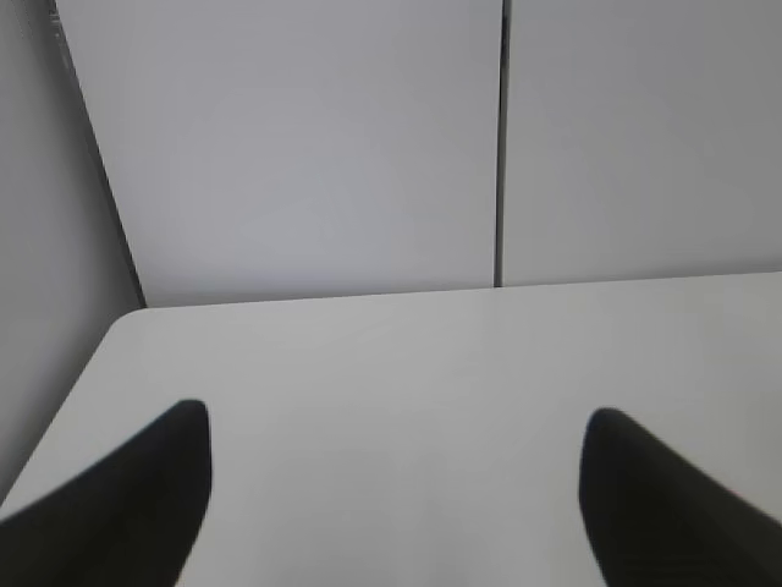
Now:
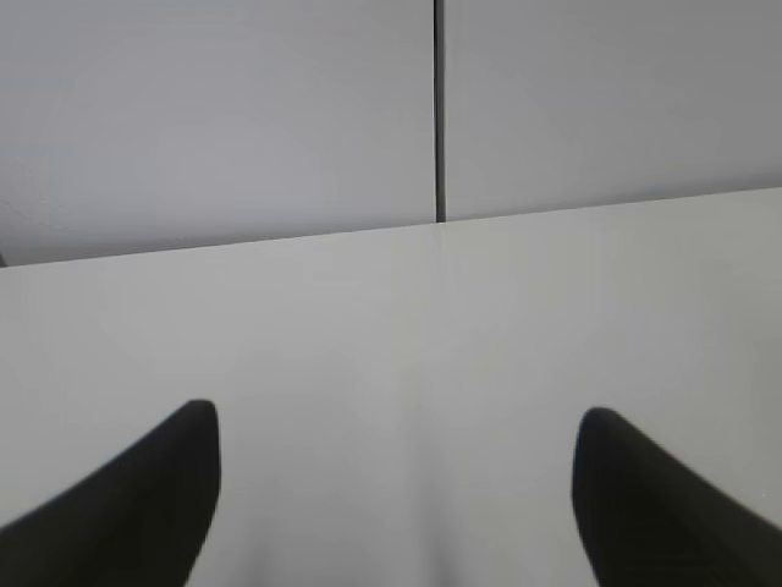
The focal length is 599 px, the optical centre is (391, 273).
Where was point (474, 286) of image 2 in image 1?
[524, 341]
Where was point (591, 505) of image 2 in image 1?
on the gripper
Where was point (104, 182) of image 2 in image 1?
[231, 245]
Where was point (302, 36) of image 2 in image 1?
[394, 140]
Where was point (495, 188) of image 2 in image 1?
[543, 261]
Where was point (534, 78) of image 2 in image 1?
[577, 175]
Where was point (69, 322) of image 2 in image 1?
[203, 353]
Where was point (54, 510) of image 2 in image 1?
on the gripper
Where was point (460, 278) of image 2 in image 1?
[512, 334]
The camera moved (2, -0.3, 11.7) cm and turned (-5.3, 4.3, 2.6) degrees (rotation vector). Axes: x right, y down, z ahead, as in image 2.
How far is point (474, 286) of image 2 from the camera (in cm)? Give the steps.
In image 1: (524, 341)
Lens distortion: small
Without the rotation = (524, 341) rotated by (5.3, -4.3, -2.6) degrees = (479, 280)
Shift in y = 280 - 286 = -6 px, too small to triangulate
Depth ≈ 46.2 cm
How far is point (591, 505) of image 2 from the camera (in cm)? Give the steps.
In image 1: it moves with the camera, so can't triangulate
Depth ≈ 11.0 cm
